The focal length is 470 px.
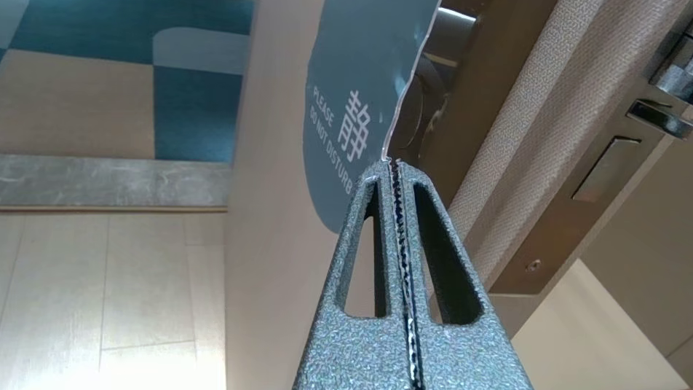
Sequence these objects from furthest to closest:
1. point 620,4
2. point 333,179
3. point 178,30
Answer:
1. point 178,30
2. point 333,179
3. point 620,4

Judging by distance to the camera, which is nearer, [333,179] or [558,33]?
[558,33]

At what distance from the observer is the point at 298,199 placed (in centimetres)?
51.8

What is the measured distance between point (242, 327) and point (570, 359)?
22.23 inches

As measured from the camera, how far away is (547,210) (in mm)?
187

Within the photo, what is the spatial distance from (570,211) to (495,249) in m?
0.034

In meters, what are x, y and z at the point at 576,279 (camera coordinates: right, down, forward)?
(0.456, 0.167, 0.926)

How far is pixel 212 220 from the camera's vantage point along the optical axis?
1.397 meters

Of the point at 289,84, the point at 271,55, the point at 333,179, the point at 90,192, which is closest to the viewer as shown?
the point at 333,179

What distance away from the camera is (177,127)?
1744 mm

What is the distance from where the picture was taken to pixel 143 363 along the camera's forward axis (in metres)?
1.011

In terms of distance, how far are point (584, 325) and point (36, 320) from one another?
3.665 feet

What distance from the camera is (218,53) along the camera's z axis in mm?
2320

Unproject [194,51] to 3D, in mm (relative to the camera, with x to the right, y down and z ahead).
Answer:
(-725, -686, 2270)

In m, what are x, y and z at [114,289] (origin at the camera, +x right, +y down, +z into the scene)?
(-0.559, 0.229, 1.135)

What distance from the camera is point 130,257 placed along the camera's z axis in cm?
122.1

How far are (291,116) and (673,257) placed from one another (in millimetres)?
718

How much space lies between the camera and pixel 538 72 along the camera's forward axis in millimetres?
173

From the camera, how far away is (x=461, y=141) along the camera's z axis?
0.197m

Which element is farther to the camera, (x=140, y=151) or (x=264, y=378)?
(x=140, y=151)

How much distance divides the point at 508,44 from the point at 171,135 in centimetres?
167.4

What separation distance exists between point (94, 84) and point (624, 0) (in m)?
2.025

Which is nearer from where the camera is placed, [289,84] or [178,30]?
[289,84]
